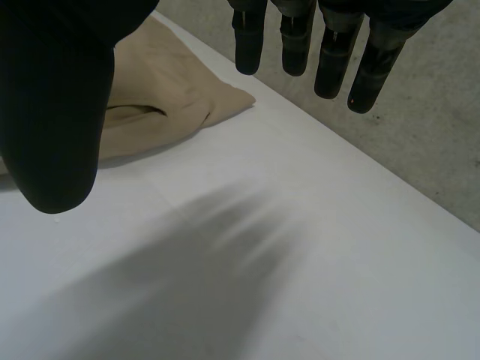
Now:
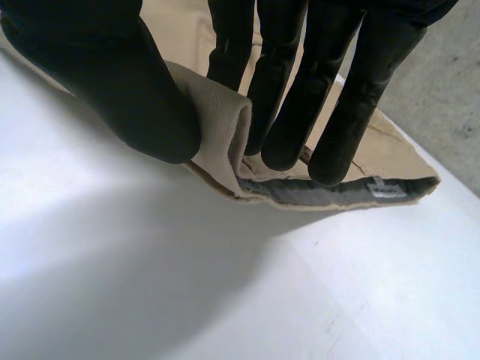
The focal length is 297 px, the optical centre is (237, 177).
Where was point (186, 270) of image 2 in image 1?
[83, 261]
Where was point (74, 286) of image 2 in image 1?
out of view
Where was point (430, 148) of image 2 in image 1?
[350, 138]
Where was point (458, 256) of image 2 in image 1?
[367, 224]
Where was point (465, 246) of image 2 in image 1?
[376, 215]
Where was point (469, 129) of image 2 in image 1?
[378, 117]
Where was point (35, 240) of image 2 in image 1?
out of view
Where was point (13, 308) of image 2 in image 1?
out of view
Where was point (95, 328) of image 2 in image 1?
out of view
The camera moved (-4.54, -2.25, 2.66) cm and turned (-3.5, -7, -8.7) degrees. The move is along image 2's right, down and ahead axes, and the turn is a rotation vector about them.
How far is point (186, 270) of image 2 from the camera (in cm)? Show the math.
Match in image 1: (83, 261)
Lens distortion: small
Without the rotation = (83, 261) rotated by (3.5, 7, 8.7) degrees = (119, 218)
Parallax in x = 119 - 186 = -67 px
Pixels from centre = 119 - 237 = -118 px
Depth = (focal length * move right - pixels from centre * move ahead) / parallax = (297 * (-4.54) - (-118) * 2.66) / (-67) = (-1348.38 - (-313.88)) / (-67) = -1034.5 / (-67) = 15.4 cm
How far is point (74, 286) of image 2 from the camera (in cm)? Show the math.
Match in image 1: out of view, so can't triangulate
Depth by eye: about 12.6 cm
